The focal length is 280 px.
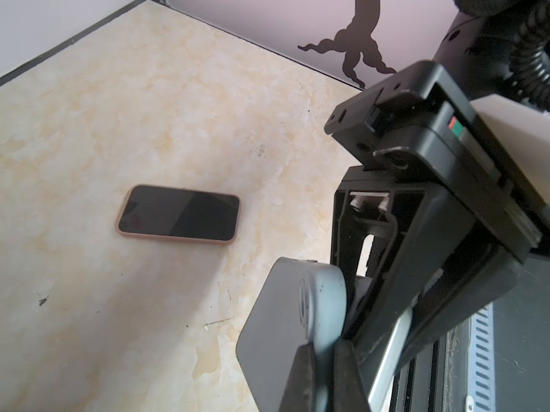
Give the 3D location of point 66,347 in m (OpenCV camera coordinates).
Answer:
(-0.214, 0.139, 0.337)

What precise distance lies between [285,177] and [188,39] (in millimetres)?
385

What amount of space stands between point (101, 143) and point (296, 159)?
0.989 ft

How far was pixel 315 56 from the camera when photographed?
0.675 m

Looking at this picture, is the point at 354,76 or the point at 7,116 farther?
the point at 354,76

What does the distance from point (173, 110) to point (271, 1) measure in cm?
34.0

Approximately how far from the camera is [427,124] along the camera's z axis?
79 mm

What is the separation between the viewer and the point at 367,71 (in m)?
0.640

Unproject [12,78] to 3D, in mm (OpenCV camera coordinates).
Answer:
(-437, -203, 551)

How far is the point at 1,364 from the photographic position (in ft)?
1.080

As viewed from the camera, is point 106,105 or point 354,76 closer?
point 106,105

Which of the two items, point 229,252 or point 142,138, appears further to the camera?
point 142,138

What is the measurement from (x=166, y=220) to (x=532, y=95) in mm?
403

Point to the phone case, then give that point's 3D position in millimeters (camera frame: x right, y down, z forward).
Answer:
(322, 302), at (16, 29, 90)

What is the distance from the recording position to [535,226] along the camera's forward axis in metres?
0.096

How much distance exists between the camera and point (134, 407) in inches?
12.28

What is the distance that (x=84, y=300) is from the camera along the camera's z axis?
0.362 meters

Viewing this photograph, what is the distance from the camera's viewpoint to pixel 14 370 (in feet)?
1.072
